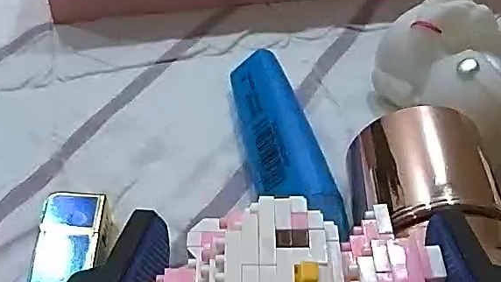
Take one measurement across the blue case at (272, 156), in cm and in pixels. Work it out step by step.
Actual size: about 2.6 cm
Opposite edges: (245, 168), (315, 137)
Apparent size = sqrt((315 - 245)^2 + (168 - 137)^2) = 77 px
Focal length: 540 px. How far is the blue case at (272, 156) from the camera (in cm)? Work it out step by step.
Depth = focal length * actual size / apparent size = 540 * 2.6 / 77 = 18.2 cm
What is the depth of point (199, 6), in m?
0.257
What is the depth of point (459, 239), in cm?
9.9
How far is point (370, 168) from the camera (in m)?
0.150
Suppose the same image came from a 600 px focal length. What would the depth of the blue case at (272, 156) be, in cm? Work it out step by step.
Depth = focal length * actual size / apparent size = 600 * 2.6 / 77 = 20.3 cm
